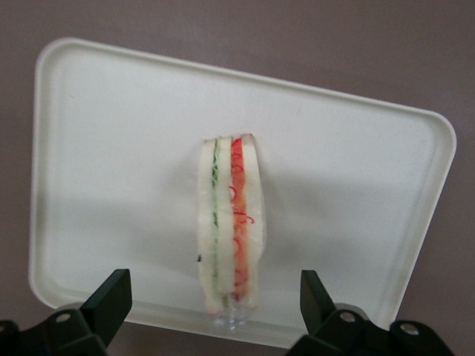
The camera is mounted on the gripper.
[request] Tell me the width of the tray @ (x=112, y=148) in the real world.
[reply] 10.7 inches
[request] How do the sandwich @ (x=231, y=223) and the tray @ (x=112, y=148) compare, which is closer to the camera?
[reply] the sandwich
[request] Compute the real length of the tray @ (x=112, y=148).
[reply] 15.4 inches
